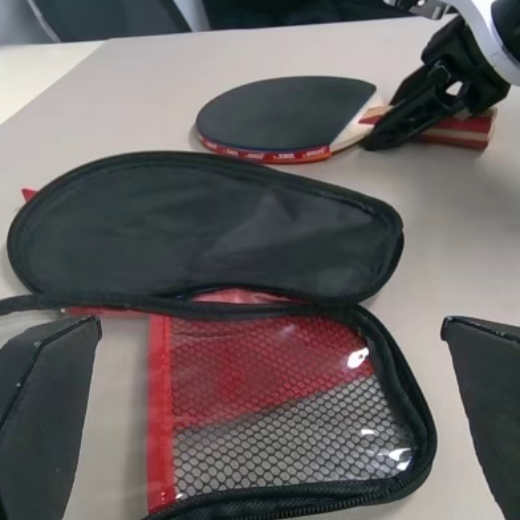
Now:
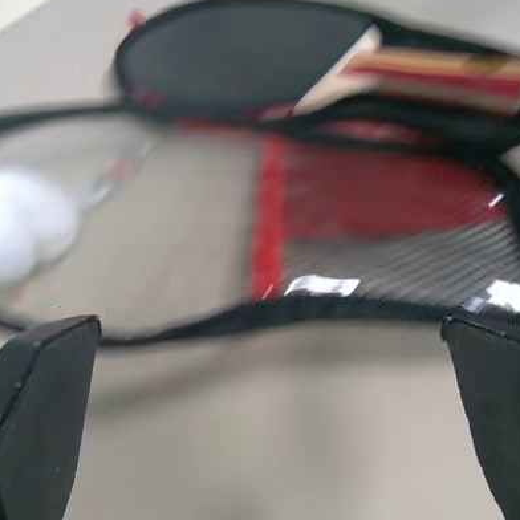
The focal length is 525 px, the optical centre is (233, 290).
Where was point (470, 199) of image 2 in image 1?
[340, 356]
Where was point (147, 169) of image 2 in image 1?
hidden
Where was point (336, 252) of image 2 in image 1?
[223, 438]
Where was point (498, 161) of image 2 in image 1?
[361, 310]
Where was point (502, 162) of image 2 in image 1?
[364, 311]
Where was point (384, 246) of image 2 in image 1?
[266, 423]
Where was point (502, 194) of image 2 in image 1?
[367, 347]
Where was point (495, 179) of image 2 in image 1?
[360, 332]
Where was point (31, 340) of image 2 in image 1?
on the gripper
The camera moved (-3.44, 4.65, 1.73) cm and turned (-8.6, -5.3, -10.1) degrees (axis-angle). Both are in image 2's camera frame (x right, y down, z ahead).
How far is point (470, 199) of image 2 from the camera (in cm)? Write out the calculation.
Same point in image 1: (340, 356)
Lens distortion: small
Without the rotation = (340, 356) rotated by (8.6, 5.3, 10.1) degrees = (384, 300)
Parallax in y = 300 - 199 = 101 px
Pixels from centre = 300 - 290 = 10 px
Depth = (focal length * move down - pixels from centre * move ahead) / parallax = (525 * 4.65 - 10 * 1.73) / 101 = (2441.25 - 17.3) / 101 = 2423.95 / 101 = 24.0 cm
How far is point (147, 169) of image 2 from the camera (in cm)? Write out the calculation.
Same point in image 1: hidden, so can't triangulate
Depth: about 28.3 cm
